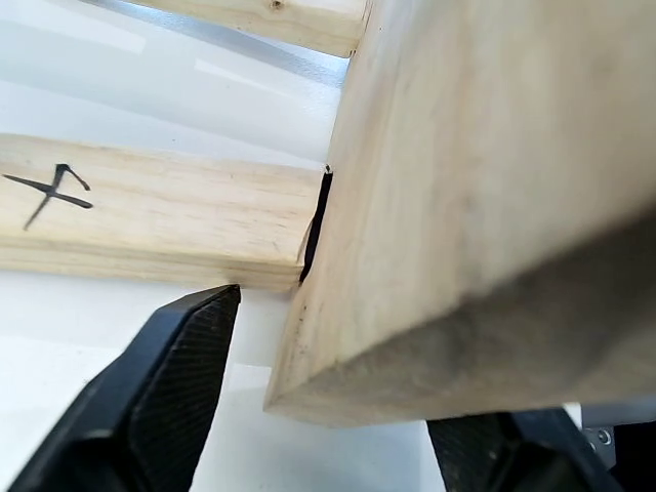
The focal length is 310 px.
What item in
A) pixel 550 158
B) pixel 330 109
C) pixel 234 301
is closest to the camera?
pixel 550 158

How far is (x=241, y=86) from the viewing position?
171mm

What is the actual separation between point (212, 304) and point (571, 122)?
2.83 inches

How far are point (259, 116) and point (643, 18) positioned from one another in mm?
156

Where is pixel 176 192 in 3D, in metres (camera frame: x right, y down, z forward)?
(-0.043, -0.021, 0.088)

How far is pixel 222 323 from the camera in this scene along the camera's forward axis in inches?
3.05

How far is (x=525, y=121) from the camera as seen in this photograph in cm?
4.2

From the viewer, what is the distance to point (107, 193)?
85 mm

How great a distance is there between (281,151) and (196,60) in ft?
0.253

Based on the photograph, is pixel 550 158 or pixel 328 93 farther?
pixel 328 93

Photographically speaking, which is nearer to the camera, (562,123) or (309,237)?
(562,123)

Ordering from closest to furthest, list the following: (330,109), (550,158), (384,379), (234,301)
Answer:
(550,158) < (384,379) < (234,301) < (330,109)

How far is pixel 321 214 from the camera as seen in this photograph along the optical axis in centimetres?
9.4

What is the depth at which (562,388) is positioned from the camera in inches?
1.63

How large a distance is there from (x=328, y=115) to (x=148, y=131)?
0.303 feet

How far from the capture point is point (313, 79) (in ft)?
0.619

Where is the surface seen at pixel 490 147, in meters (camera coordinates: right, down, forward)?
(0.024, -0.018, 0.045)

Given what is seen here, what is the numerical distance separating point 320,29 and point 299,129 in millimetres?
59

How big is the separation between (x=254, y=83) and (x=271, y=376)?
0.160 meters

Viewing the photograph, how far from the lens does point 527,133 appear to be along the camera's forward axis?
0.135ft

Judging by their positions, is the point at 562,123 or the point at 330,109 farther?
the point at 330,109

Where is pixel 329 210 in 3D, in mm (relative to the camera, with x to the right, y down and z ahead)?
(0, -16, 89)

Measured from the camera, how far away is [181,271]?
0.088 metres
